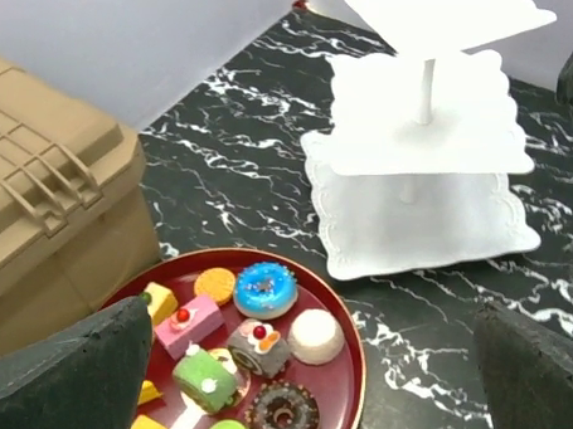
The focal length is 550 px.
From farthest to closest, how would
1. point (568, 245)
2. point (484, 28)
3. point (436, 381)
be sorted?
point (568, 245) > point (436, 381) > point (484, 28)

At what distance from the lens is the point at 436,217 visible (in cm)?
65.6

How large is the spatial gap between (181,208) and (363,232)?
235mm

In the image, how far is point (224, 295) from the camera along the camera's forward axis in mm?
600

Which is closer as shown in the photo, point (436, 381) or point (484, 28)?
point (484, 28)

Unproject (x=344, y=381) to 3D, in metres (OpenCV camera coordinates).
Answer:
(0.059, 0.167, 0.534)

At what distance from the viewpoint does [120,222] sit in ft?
1.828

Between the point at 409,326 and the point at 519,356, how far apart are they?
0.475 metres

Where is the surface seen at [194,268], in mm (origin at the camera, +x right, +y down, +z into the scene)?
(-104, 63, 631)

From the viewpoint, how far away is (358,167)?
0.526 metres

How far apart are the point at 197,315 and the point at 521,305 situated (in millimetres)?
349

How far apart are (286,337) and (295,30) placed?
595 millimetres

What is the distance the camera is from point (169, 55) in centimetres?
82.9

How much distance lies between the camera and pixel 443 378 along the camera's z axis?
0.529m

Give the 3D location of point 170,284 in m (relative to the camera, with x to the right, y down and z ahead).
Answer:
(-0.131, 0.081, 0.626)

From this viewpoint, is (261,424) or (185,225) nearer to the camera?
(261,424)

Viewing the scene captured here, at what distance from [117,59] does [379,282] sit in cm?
46.6

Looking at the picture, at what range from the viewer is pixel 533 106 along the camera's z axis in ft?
2.570

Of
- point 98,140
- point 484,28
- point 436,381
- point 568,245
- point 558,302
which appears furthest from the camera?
point 568,245

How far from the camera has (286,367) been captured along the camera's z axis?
550mm

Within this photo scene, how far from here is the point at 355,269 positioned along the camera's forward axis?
23.77 inches

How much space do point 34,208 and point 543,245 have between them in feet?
1.763

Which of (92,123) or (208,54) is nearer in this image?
(92,123)
